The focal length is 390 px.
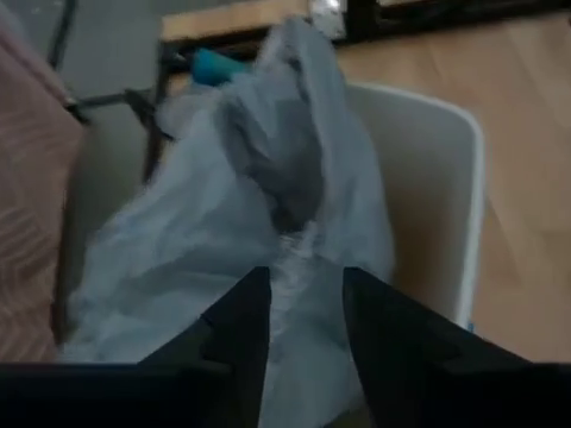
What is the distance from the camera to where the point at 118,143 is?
1.582 meters

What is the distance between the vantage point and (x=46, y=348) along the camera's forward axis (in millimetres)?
1067

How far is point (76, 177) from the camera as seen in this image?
1.504 metres

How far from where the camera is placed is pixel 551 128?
0.563 metres

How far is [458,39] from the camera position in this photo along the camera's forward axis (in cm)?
67.5

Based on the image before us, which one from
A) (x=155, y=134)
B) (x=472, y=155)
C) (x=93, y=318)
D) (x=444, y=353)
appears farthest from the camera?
(x=155, y=134)

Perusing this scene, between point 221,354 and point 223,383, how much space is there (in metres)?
0.011

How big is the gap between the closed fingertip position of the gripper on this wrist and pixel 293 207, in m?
0.205

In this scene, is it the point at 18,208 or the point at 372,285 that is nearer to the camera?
the point at 372,285

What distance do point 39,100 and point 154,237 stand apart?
1.269m

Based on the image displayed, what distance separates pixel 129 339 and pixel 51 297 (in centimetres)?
122.7

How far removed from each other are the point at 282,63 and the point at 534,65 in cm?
55.1

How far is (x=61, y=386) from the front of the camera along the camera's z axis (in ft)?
0.112

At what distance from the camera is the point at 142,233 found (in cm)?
21.9

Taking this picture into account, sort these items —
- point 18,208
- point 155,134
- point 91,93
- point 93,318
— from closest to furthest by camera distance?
point 93,318, point 155,134, point 18,208, point 91,93

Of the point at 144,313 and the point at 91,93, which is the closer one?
the point at 144,313

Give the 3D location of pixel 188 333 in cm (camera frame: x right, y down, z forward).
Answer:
(-1.7, 2.1, 6.6)

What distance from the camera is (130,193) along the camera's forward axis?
145.5 cm

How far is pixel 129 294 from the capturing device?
0.209 m

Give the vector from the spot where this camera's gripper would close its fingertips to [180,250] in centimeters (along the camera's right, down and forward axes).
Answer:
(-6.9, 0.1, 11.2)

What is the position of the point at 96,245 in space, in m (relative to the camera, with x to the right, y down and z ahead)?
(-0.107, 0.018, 0.214)

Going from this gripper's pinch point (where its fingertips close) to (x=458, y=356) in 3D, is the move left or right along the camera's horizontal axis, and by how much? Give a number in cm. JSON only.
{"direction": "right", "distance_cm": 1.9}

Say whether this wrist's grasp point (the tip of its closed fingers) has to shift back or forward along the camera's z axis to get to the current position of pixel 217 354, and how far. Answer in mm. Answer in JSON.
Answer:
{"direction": "back", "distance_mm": 50}

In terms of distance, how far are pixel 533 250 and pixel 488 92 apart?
27.1cm

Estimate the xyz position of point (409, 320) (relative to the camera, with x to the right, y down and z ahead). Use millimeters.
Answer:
(23, 20, 73)

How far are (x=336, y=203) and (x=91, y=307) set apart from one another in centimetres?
14.2

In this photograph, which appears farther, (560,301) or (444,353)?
(560,301)
